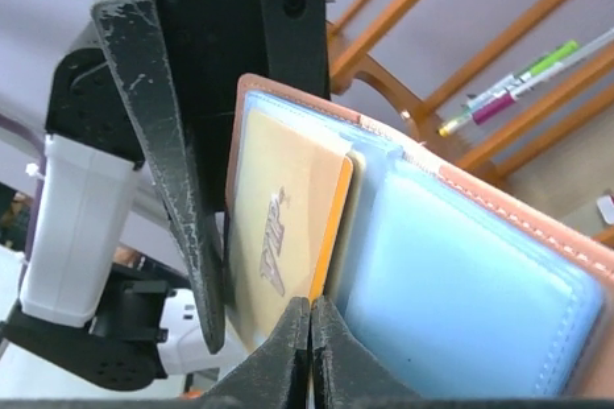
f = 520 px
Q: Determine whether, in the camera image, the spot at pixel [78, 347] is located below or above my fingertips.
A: below
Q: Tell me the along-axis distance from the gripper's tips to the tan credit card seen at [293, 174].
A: 24 mm
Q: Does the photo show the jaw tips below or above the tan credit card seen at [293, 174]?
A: below
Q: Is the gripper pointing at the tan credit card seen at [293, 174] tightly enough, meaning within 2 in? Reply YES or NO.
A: YES
